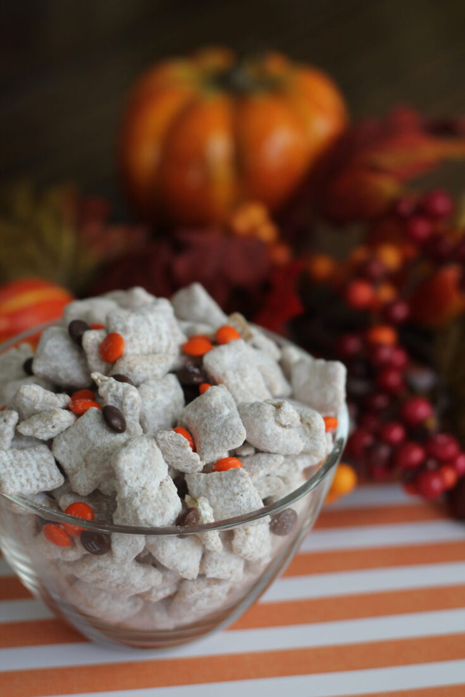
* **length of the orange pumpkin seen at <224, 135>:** 4.3 inches
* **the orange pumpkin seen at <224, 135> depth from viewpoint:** 20.3 inches
